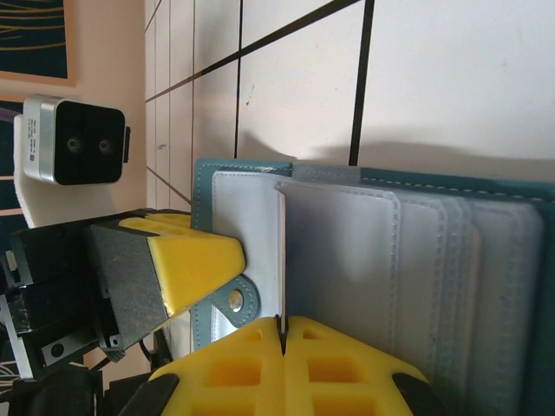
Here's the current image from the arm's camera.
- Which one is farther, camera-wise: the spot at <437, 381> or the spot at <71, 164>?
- My answer is the spot at <71, 164>.
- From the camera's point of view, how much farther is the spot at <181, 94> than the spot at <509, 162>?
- 0.241 m farther.
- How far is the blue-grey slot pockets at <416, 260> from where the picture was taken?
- It's about 0.073 m away.
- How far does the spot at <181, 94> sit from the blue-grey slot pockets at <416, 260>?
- It's about 0.283 m.
